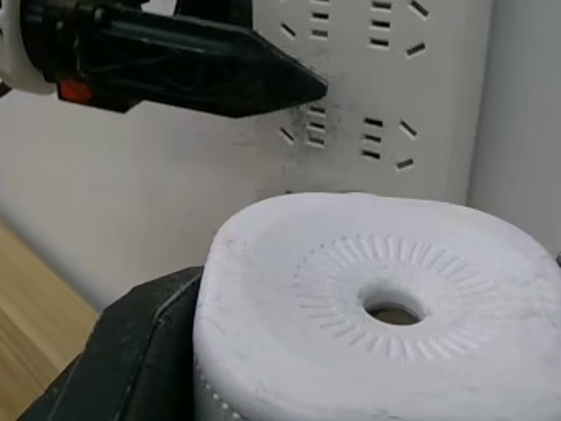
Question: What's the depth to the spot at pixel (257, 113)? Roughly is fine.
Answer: approx. 222 mm

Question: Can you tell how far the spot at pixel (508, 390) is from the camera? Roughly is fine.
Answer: approx. 72 mm

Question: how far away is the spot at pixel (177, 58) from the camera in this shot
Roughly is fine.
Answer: approx. 213 mm

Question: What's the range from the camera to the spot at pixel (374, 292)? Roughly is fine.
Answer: approx. 94 mm

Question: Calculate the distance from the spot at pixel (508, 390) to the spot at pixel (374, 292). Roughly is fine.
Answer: approx. 27 mm

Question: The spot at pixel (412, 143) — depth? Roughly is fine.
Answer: approx. 222 mm

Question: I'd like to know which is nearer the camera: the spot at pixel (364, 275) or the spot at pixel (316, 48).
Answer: the spot at pixel (364, 275)

